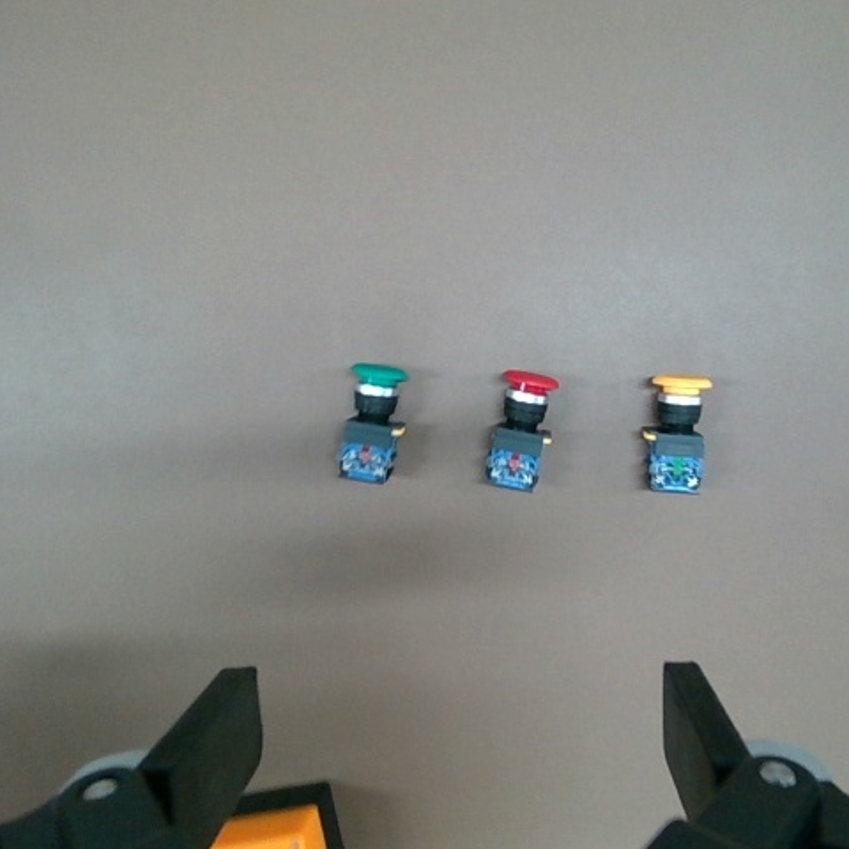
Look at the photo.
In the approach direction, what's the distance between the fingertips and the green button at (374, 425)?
Close to 30.1 cm.
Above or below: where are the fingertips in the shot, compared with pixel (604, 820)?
In the shot, the fingertips are above pixel (604, 820).
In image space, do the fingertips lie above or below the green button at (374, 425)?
In the camera image, the fingertips are below the green button at (374, 425).
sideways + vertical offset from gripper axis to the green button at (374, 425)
Aligning the claw with the green button at (374, 425) in the tool frame takes 7.5 cm to the left and 2.7 cm up.
